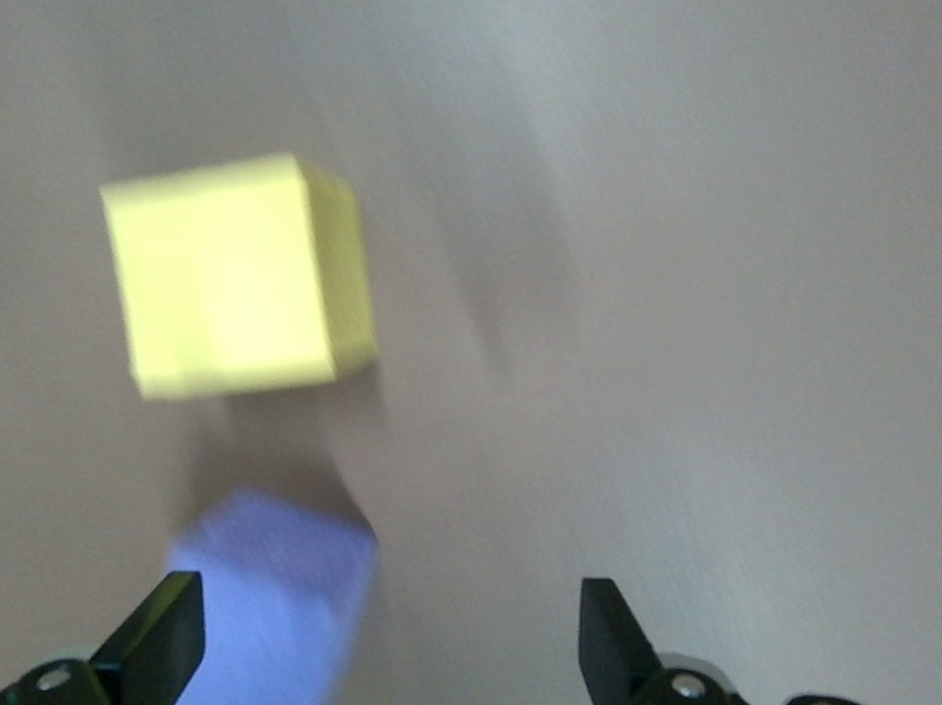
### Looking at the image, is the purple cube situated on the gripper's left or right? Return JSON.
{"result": "left"}

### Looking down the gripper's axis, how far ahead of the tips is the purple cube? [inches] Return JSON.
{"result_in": 2.6}

